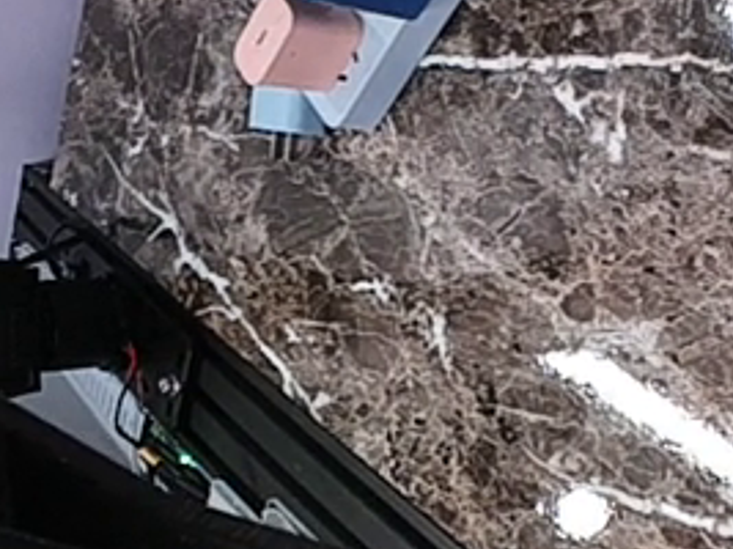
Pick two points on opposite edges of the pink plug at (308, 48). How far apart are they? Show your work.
Physical size ≈ 5.2 cm
Edges: (242, 31), (354, 61)
Size in the image = √((354 − 242)² + (61 − 31)²) = 116 px
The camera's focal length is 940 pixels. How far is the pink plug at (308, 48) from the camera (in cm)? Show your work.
Distance = focal length × physical size / size in the image = 940 × 5.2 / 116 = 42.1 cm
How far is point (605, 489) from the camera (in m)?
0.364
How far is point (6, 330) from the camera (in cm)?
54.8
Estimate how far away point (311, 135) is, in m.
0.468
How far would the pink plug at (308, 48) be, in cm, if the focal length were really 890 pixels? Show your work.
Distance = focal length × physical size / size in the image = 890 × 5.2 / 116 = 39.9 cm
